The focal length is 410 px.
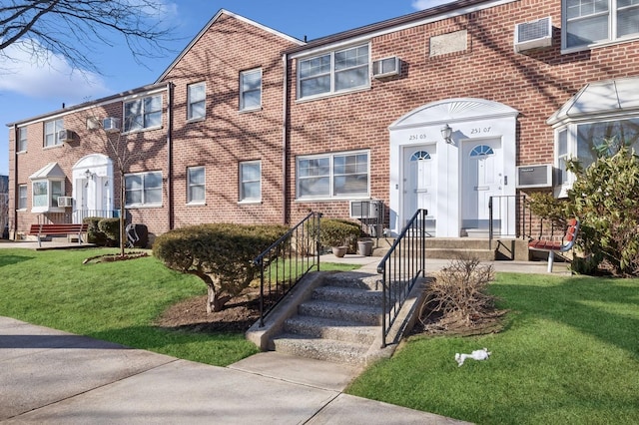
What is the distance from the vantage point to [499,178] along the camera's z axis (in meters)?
9.23

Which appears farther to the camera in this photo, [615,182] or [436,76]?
[436,76]

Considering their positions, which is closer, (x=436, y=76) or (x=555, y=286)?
(x=555, y=286)

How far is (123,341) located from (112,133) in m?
14.0

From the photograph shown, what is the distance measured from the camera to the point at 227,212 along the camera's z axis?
13492mm

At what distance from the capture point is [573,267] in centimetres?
657

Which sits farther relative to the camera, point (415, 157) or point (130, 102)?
point (130, 102)

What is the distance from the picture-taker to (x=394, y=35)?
10625 mm

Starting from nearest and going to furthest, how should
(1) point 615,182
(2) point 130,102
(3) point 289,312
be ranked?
(3) point 289,312 < (1) point 615,182 < (2) point 130,102

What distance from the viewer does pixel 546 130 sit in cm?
873

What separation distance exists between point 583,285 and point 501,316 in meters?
1.86

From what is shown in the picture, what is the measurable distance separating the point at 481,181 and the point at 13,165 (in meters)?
23.1

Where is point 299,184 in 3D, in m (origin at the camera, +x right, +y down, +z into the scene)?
(-0.60, -0.83, 12.12)

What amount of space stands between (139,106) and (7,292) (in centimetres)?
1014

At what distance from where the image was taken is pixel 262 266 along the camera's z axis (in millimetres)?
5051

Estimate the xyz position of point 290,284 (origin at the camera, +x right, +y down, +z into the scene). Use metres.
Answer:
(-0.42, 1.04, 5.97)

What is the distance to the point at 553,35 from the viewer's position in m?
8.70

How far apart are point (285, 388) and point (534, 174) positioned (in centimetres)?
723

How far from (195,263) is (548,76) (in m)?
8.06

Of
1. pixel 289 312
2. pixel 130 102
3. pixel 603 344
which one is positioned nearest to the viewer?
pixel 603 344

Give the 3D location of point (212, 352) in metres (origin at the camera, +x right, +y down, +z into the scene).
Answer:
(-1.19, 1.56, 4.61)

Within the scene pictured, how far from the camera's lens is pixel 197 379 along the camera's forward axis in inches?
154

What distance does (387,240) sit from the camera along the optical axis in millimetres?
9656
